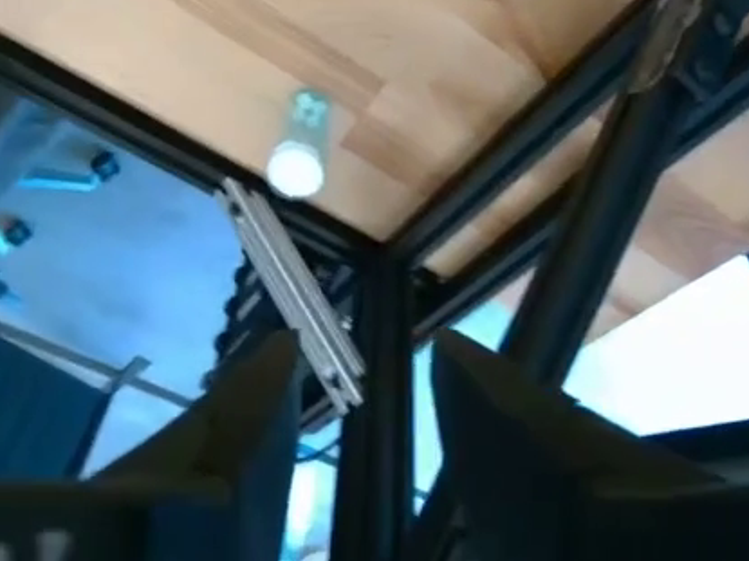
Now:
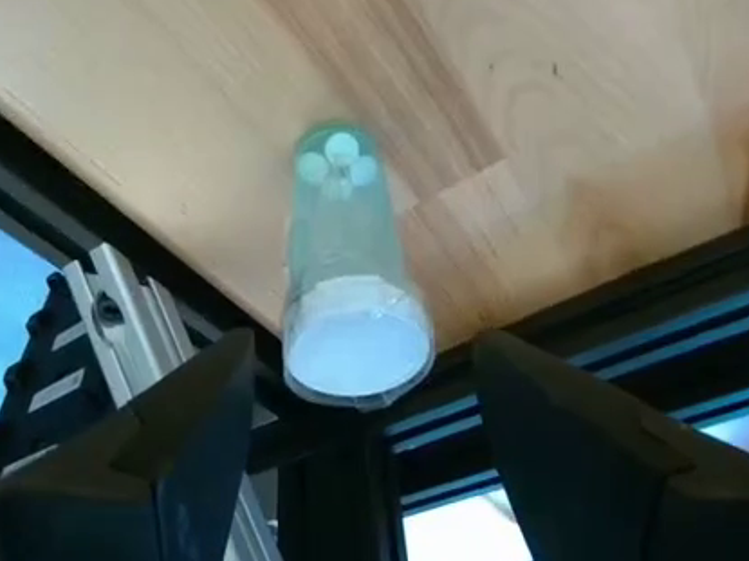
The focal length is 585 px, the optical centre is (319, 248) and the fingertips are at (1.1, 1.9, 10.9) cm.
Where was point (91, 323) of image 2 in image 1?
[230, 216]
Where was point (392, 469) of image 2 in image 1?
[408, 297]
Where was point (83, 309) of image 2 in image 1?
[226, 210]
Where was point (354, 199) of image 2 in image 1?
[320, 124]
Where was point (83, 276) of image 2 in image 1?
[223, 197]
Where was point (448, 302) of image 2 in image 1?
[406, 171]
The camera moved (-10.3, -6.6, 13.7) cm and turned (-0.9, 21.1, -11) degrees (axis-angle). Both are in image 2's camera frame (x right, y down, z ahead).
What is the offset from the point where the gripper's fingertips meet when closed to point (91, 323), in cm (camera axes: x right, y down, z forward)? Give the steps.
In image 1: (230, 216)
Lens distortion: small
With the camera's turn undone = (230, 216) rotated by (0.9, -21.1, 11) degrees = (-4, 160)
Parallax in y = 160 − 323 = -163 px
Pixels from centre = 160 − 248 = -88 px
Depth = (focal length × move down − pixels from centre × move ahead) / parallax = (585 × (-6.6) − (-88) × 13.7) / (-163) = (-3861 − (-1205.6)) / (-163) = -2655.4 / (-163) = 16.3 cm
Right of the camera = (x − centre x) × depth / focal length = (91 − 319) × 16.3 / 585 = -6.4 cm
Down from the camera = (y − centre y) × depth / focal length = (323 − 248) × 16.3 / 585 = 2.1 cm
Offset = (right, down, depth) − fingertips = (-6.4, 2.1, 16.3) − (1.1, 1.9, 10.9) = (-7.5, 0.2, 5.4) cm
Between the fingers? no
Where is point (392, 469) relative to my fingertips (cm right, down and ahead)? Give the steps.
In image 1: (408, 297)
Lens distortion: small
With the camera's turn undone = (408, 297) rotated by (0.9, -21.1, 11) degrees = (181, 284)
Parallax in x = 181 − 392 = -211 px
Pixels from centre = 181 − 319 = -138 px
Depth = (focal length × move right − pixels from centre × move ahead) / parallax = (585 × (-10.3) − (-138) × 13.7) / (-211) = (-6025.5 − (-1890.6)) / (-211) = -4134.9 / (-211) = 19.6 cm
Right of the camera = (x − centre x) × depth / focal length = (392 − 319) × 19.6 / 585 = 2.4 cm
Down from the camera = (y − centre y) × depth / focal length = (469 − 248) × 19.6 / 585 = 7.4 cm
Offset = (right, down, depth) − fingertips = (2.4, 7.4, 19.6) − (1.1, 1.9, 10.9) = (1.3, 5.5, 8.7) cm
Between the fingers? no
